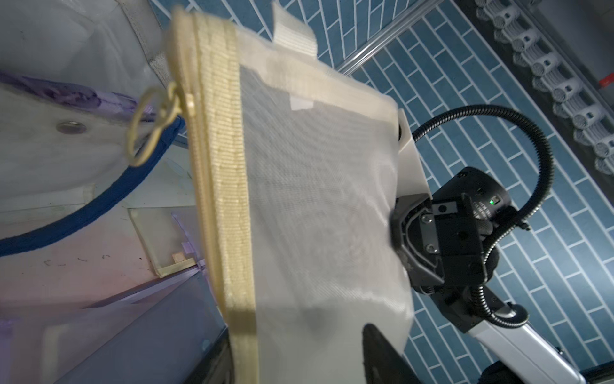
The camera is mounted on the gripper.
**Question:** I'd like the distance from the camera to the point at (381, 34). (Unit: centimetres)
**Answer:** 66.5 centimetres

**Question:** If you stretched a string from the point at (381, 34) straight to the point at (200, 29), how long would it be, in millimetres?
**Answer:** 800 millimetres

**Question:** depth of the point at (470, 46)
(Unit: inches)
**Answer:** 24.3 inches

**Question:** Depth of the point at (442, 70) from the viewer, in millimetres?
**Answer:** 637 millimetres

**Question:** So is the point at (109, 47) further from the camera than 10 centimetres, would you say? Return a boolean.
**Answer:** true

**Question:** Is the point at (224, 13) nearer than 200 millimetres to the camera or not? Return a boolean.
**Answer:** false

